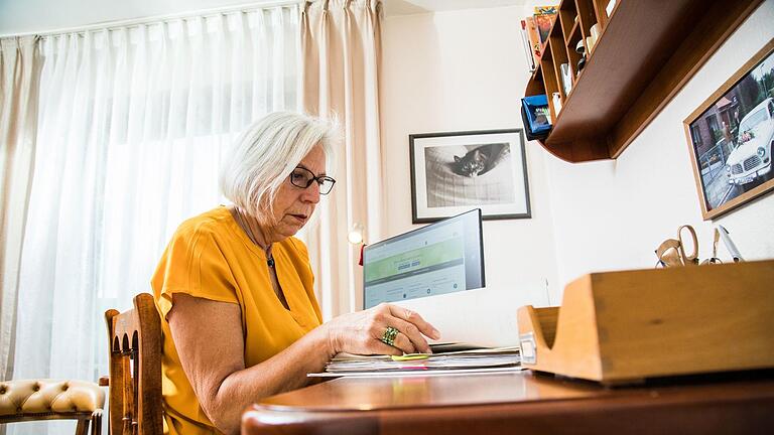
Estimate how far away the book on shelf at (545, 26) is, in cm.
181.2
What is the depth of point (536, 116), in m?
1.78
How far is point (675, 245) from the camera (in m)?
1.06
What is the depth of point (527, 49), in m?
1.97
